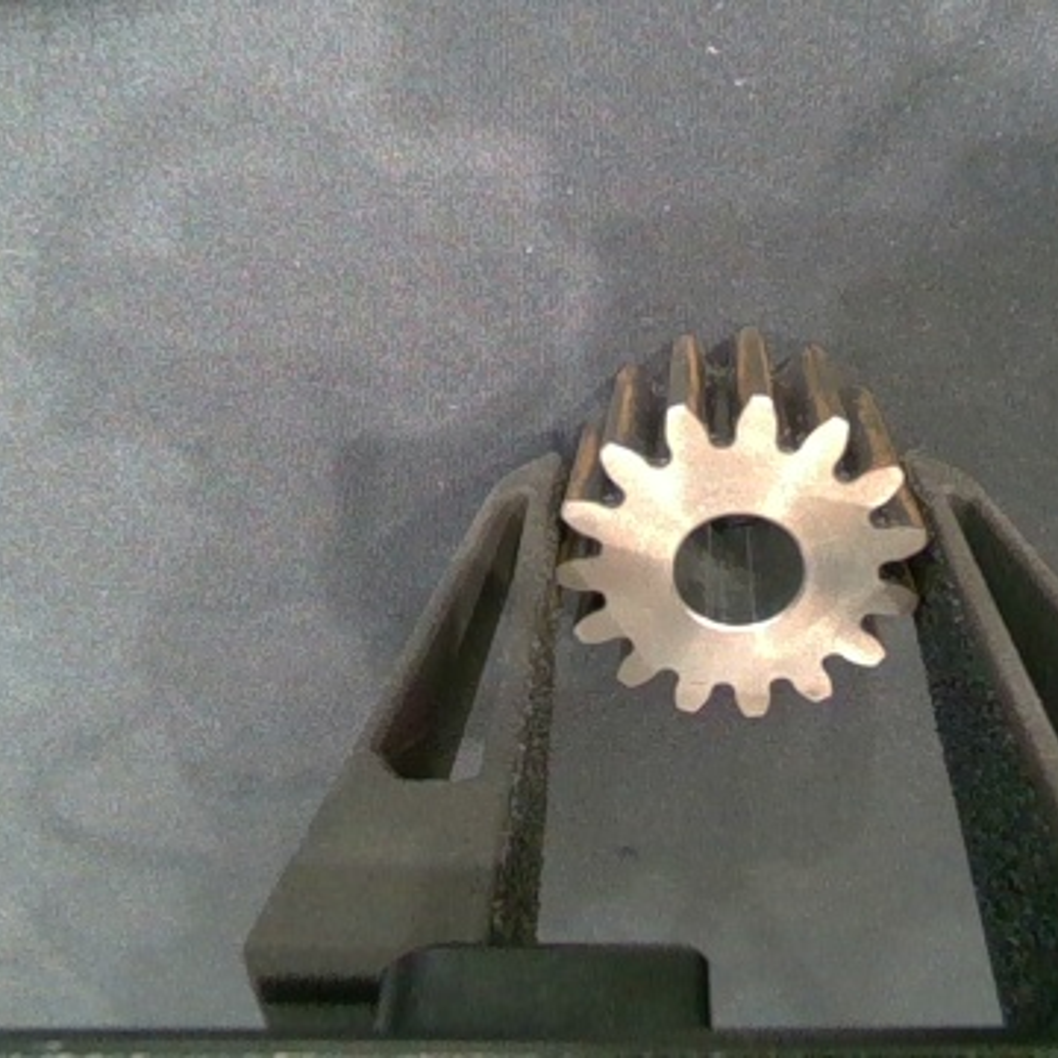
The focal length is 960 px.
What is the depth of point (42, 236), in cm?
12.1
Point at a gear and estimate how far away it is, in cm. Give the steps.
Position in the image: (797, 471)
Edges: (569, 487), (900, 559)
Size in pixels = sqrt((900 - 569)^2 + (559 - 487)^2) = 339 px
Real size ≈ 3.8 cm
Depth = focal length * real size / size in pixels = 960 * 3.8 / 339 = 10.8 cm
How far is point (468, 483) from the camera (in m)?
0.13
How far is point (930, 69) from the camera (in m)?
0.11
